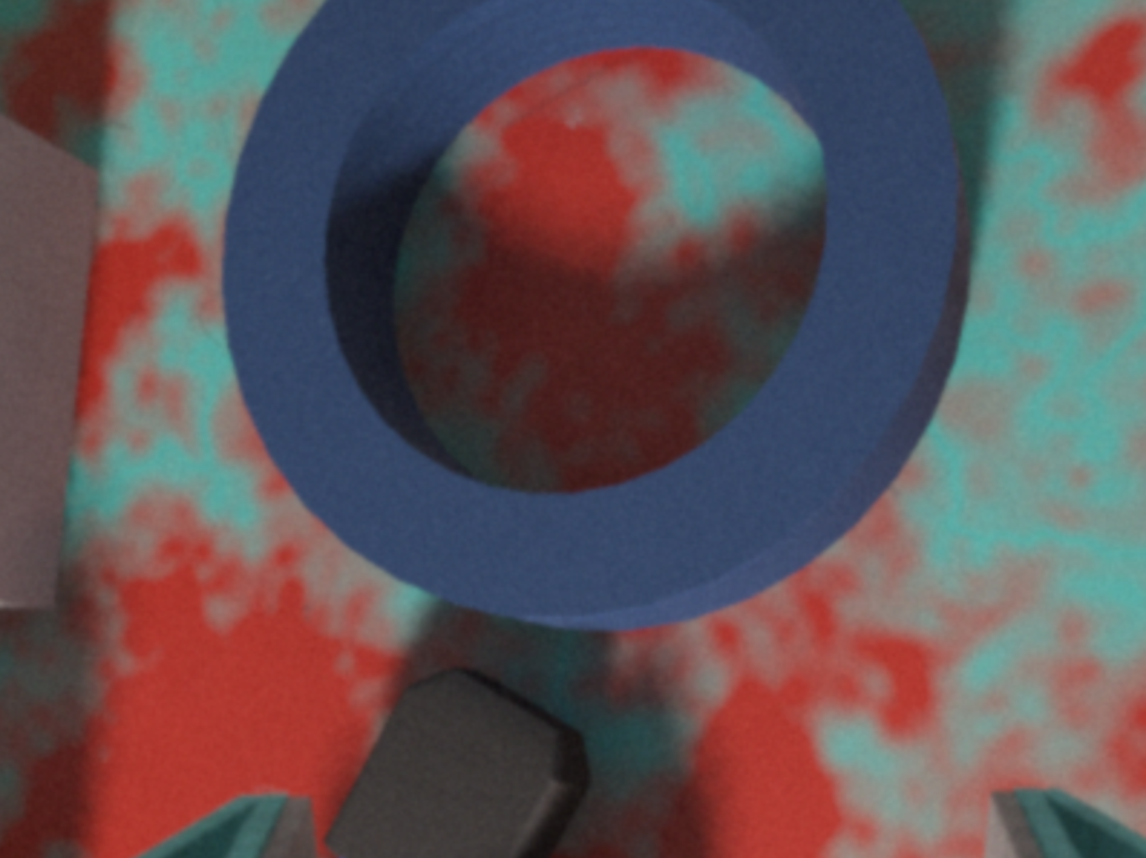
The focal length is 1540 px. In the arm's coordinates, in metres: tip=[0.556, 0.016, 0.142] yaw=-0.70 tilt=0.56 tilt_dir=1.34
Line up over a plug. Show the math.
Plug: pixel (447, 827)
Where the gripper would land: (885, 801)
Offset right in the image ≈ -0.063 m
Offset up in the image ≈ -0.003 m
Image right, in the arm's axes = (cos(yaw), sin(yaw)) = (cos(-0.70), sin(-0.70)) = (0.765, -0.644)
Image up, in the arm's axes = (-sin(yaw), cos(yaw)) = (0.644, 0.765)
Move = offset right * image right + offset up * image up = -0.063 * (0.765, -0.644) + (-0.003) * (0.644, 0.765) = (-0.050, 0.038) m
New position = tip + move = (0.556, 0.016) + (-0.050, 0.038) = (0.506, 0.054) m
Distance to move = sqrt((-0.050)^2 + 0.038^2) = 0.063 m
Already lined up (within 0.02 m)? 0.063 >= 0.02, so no
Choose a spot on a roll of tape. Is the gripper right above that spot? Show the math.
Roll of tape: pixel (370, 174)
Where the gripper would land: (885, 801)
Offset right in the image ≈ -0.077 m
Offset up in the image ≈ 0.097 m
Image right, in the arm's axes = (cos(yaw), sin(yaw)) = (cos(-0.70), sin(-0.70)) = (0.765, -0.644)
Image up, in the arm's axes = (-sin(yaw), cos(yaw)) = (0.644, 0.765)
Move = offset right * image right + offset up * image up = -0.077 * (0.765, -0.644) + 0.097 * (0.644, 0.765) = (0.004, 0.124) m
New position = tip + move = (0.556, 0.016) + (0.004, 0.124) = (0.560, 0.140) m
Distance to move = sqrt(0.004^2 + 0.124^2) = 0.124 m
Lined up (within 0.02 m)? 0.124 >= 0.02, so no
